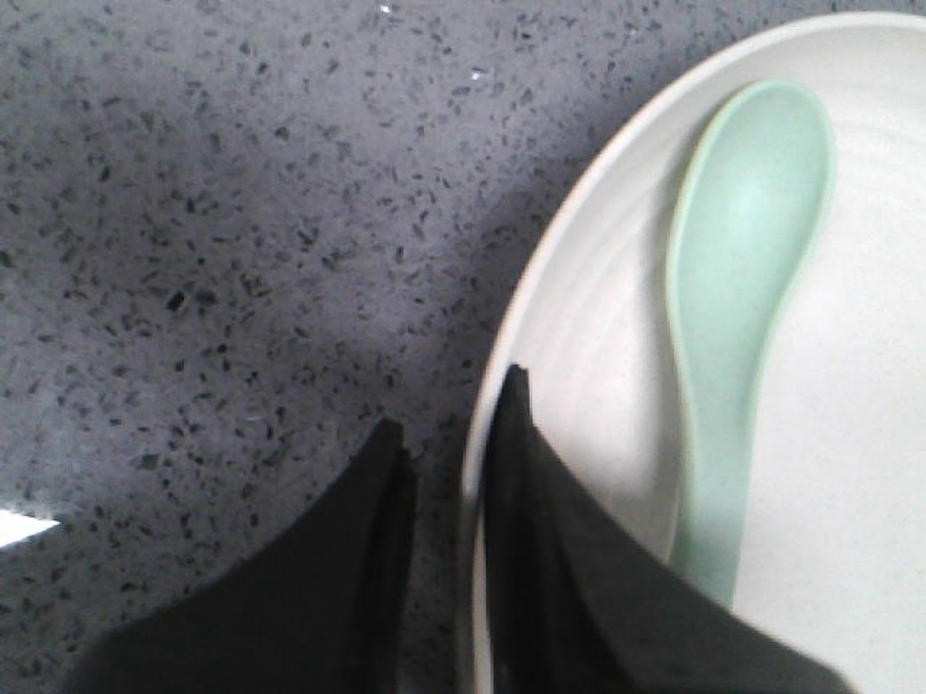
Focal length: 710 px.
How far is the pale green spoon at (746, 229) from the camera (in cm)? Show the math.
Real size ≈ 8.8 cm
Edge pixels: (681, 493), (783, 81)
Size in pixels = √((783 − 681)² + (493 − 81)²) = 424 px
Distance from the camera = focal length × real size / size in pixels = 710 × 8.8 / 424 = 14.7 cm
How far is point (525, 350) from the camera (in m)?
0.138
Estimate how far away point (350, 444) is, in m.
0.138
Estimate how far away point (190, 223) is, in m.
0.133
